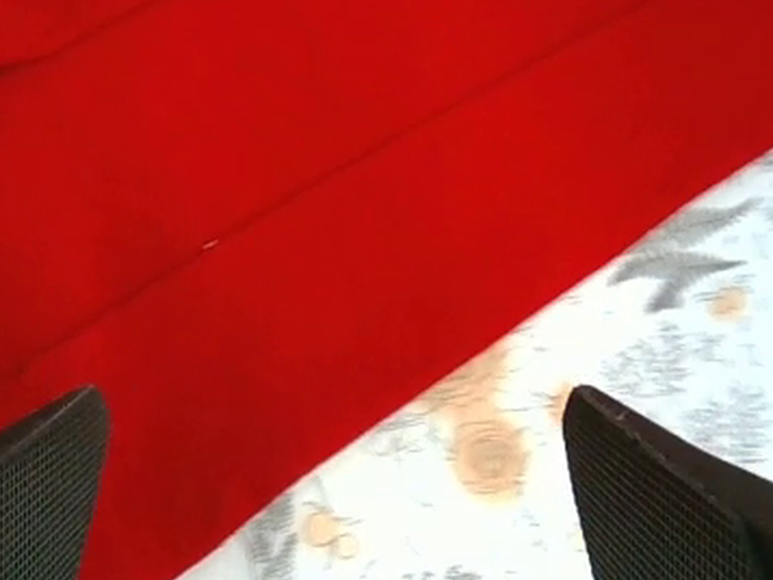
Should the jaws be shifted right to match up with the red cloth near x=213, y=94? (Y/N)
N
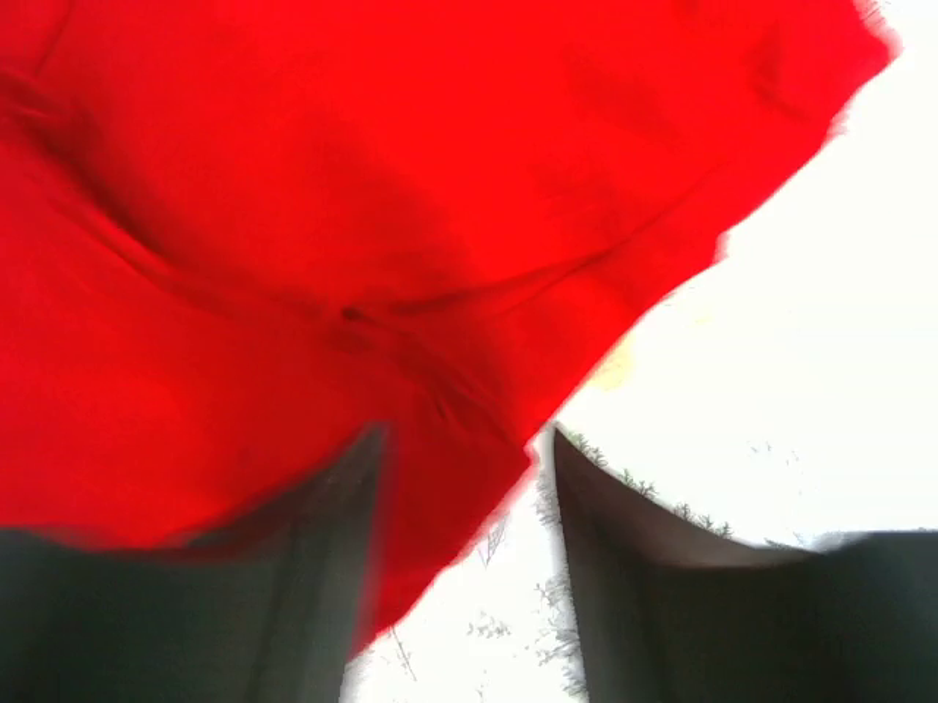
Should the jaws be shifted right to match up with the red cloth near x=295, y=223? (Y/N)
N
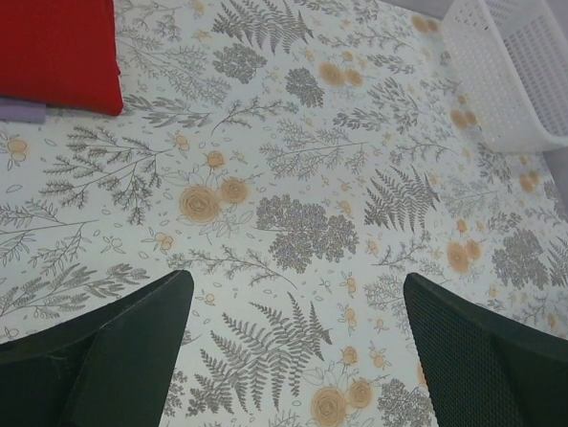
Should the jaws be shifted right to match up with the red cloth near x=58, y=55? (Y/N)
N
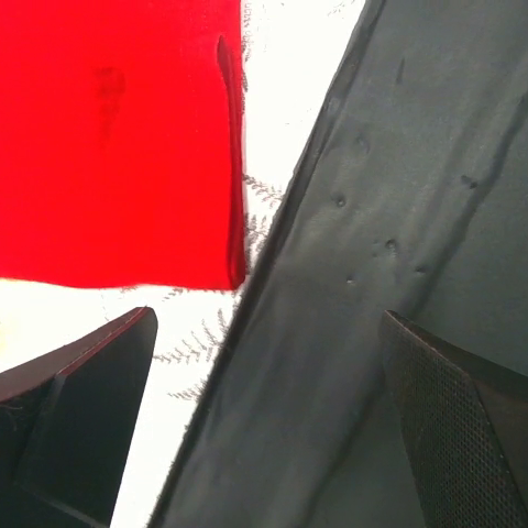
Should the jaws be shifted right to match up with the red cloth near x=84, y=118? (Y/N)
N
